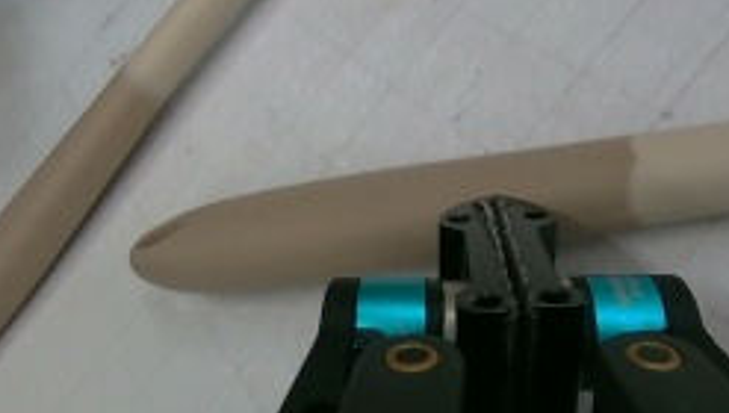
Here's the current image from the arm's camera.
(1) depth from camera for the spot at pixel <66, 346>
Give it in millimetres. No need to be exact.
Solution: 183 mm.
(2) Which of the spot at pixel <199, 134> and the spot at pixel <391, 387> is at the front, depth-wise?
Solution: The spot at pixel <391, 387>.
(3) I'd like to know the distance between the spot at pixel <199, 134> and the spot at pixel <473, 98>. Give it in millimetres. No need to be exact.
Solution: 87 mm.
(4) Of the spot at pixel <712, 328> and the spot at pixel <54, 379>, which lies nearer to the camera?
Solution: The spot at pixel <712, 328>.
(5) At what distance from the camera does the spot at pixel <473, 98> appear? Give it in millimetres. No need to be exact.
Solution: 133 mm.
